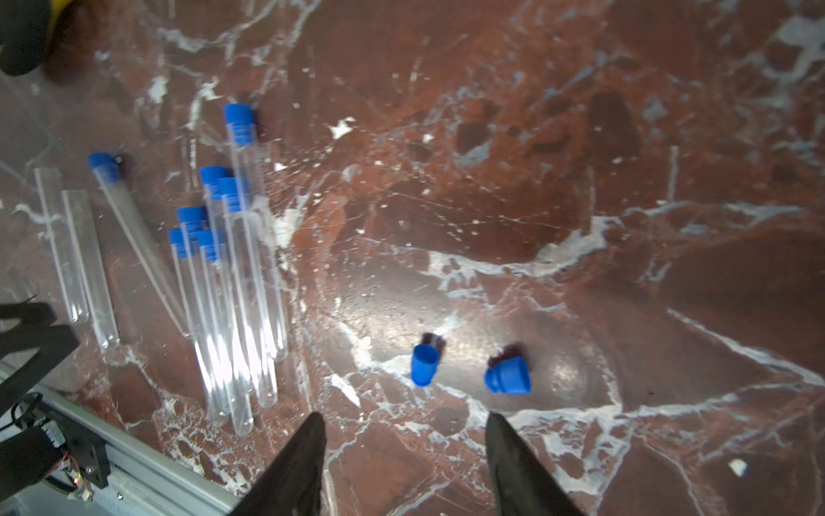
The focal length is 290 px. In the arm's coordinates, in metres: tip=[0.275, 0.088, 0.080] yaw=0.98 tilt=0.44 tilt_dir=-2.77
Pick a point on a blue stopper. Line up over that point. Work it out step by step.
Blue stopper: pixel (508, 375)
Going straight down, the gripper lands at: (453, 327)
Gap right in the picture ≈ 0.031 m
Gap up in the picture ≈ -0.014 m
Picture right, in the arm's axes = (cos(yaw), sin(yaw)) = (cos(0.98), sin(0.98)) = (0.557, 0.830)
Picture up, in the arm's axes = (-sin(yaw), cos(yaw)) = (-0.830, 0.557)
Move = gap right × picture right + gap up × picture up = 0.031 × (0.557, 0.830) + (-0.014) × (-0.830, 0.557) = (0.029, 0.018) m
Goal = tip + move = (0.275, 0.088) + (0.029, 0.018) = (0.304, 0.106) m
Distance to move = √(0.029² + 0.018²) = 0.034 m
Lined up before moving (within 0.02 m)? 0.034 ≥ 0.02, so no
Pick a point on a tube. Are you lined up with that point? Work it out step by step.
Tube: pixel (75, 198)
Going straight down, the gripper lands at: (453, 327)
Gap right in the picture ≈ -0.365 m
Gap up in the picture ≈ 0.062 m
Picture right, in the arm's axes = (cos(yaw), sin(yaw)) = (cos(0.98), sin(0.98)) = (0.557, 0.830)
Picture up, in the arm's axes = (-sin(yaw), cos(yaw)) = (-0.830, 0.557)
Move = gap right × picture right + gap up × picture up = -0.365 × (0.557, 0.830) + 0.062 × (-0.830, 0.557) = (-0.255, -0.268) m
Goal = tip + move = (0.275, 0.088) + (-0.255, -0.268) = (0.020, -0.180) m
Distance to move = √((-0.255)² + (-0.268)²) = 0.370 m
Lined up (within 0.02 m)? 0.370 ≥ 0.02, so no
